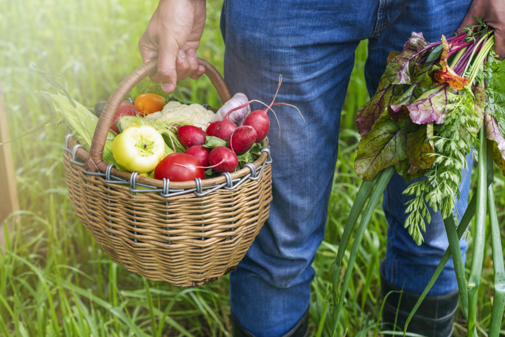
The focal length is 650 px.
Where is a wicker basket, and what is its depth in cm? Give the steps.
Position in the image: (166, 206)
Edges: (65, 164), (251, 241)
Apparent size = √((251 − 65)² + (241 − 164)²) = 201 px
Real size ≈ 29.7 cm
Distance from the camera = focal length × real size ÷ apparent size = 650 × 29.7 ÷ 201 = 96.0 cm
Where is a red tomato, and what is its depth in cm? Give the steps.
Position in the image: (179, 168)
Edges: (154, 168), (203, 168)
Apparent size = 203 − 154 = 49 px
Real size ≈ 7.1 cm
Distance from the camera = focal length × real size ÷ apparent size = 650 × 7.1 ÷ 49 = 94.2 cm
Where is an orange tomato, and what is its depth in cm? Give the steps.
Position in the image: (149, 103)
Edges: (133, 104), (164, 102)
Apparent size = √((164 − 133)² + (104 − 102)²) = 31 px
Real size ≈ 5.4 cm
Distance from the camera = focal length × real size ÷ apparent size = 650 × 5.4 ÷ 31 = 113.2 cm
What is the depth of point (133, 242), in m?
0.959
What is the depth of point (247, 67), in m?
1.044
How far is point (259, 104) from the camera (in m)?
1.074
